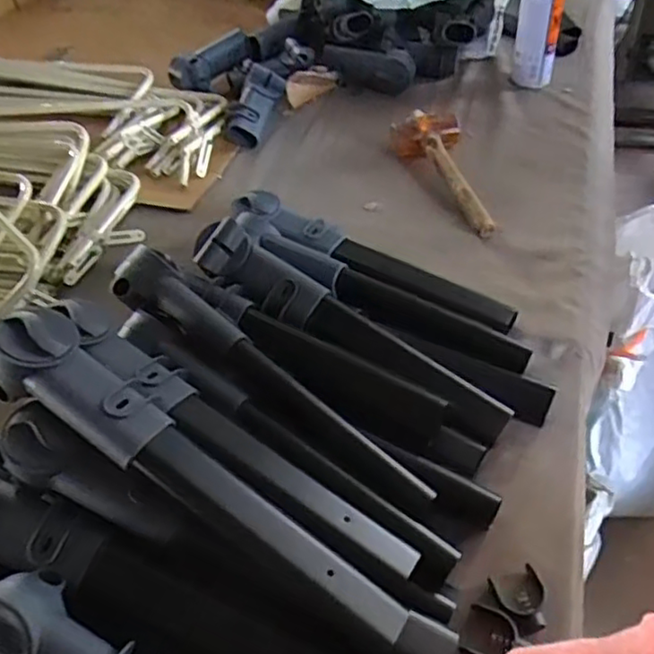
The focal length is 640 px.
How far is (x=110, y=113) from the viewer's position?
1111mm

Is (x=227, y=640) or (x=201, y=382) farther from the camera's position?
(x=201, y=382)

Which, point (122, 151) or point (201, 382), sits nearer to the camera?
point (201, 382)

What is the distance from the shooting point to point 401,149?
3.259ft

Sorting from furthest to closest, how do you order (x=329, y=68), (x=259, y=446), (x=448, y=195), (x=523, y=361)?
(x=329, y=68)
(x=448, y=195)
(x=523, y=361)
(x=259, y=446)

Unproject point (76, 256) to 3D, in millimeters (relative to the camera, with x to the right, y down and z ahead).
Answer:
(-334, -94, 861)

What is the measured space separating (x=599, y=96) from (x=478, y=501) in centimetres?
84.2

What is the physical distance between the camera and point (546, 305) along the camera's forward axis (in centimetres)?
76.3

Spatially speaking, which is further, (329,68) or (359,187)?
(329,68)

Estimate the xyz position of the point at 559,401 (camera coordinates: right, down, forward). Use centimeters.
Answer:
(24.7, 7.9, 68.5)

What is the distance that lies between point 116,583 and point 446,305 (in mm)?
439

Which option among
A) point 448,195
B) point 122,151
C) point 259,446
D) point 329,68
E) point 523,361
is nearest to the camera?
point 259,446

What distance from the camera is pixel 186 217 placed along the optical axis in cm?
93.6

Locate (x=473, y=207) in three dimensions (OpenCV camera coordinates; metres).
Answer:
(0.200, -0.163, 0.879)

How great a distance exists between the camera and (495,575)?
22.13 inches

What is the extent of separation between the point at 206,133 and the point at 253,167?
93 millimetres

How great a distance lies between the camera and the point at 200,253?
2.329 ft

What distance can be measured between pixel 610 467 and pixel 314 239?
21.93 inches

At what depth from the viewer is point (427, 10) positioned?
117.0 centimetres

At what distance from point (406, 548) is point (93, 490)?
0.252 meters

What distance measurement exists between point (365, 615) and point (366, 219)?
1.904 feet

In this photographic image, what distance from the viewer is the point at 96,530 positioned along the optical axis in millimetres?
505

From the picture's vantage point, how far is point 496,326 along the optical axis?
702 mm
